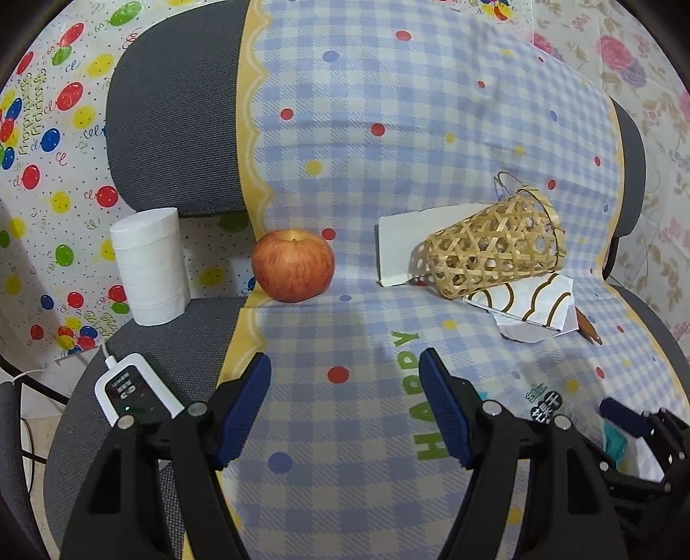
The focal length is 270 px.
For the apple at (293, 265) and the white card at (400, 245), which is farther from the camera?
The white card.

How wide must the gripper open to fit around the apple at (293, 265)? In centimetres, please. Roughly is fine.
Around 8 cm.

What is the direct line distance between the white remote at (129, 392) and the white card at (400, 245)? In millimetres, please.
Around 292 mm.

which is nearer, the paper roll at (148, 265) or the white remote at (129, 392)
The white remote.

